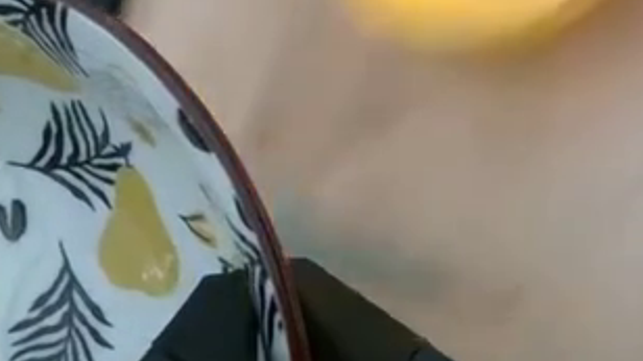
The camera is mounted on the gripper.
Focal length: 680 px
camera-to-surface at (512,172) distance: 285mm
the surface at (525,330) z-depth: 272mm
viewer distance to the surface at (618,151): 269mm
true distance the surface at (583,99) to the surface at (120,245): 201mm
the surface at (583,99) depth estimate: 278mm
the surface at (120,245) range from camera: 144mm
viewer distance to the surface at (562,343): 265mm
